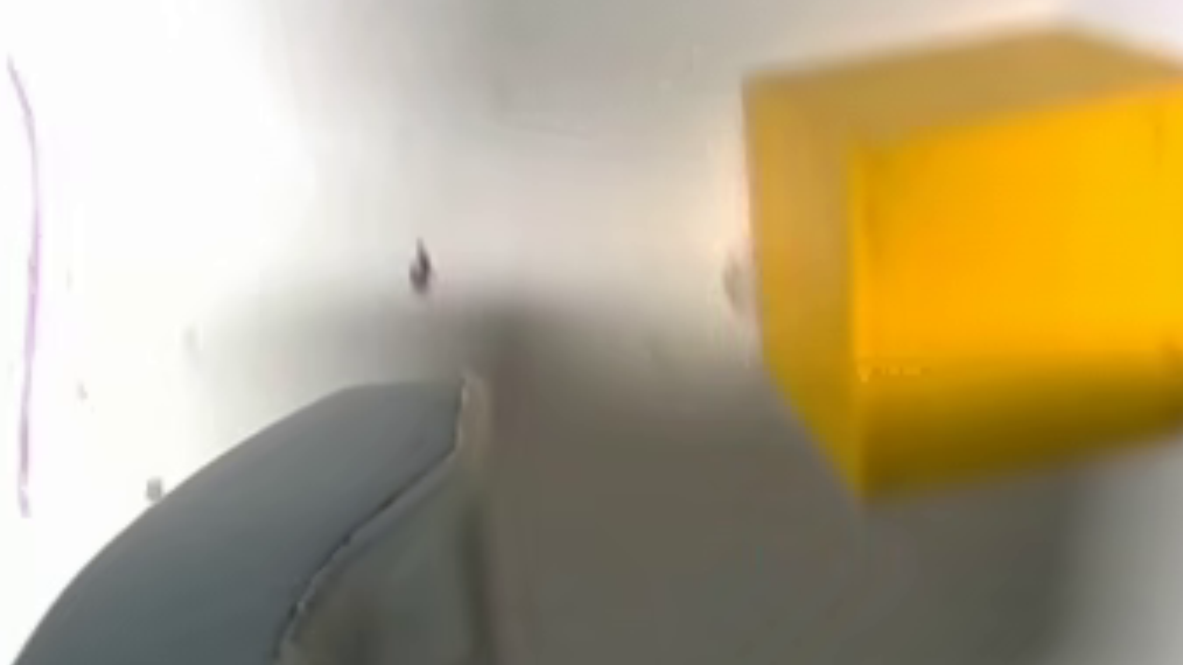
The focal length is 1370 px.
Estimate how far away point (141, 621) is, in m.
0.090
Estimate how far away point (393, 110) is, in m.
0.164
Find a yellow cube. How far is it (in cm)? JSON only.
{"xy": [985, 218], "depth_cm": 13.6}
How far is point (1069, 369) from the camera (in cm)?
14.4
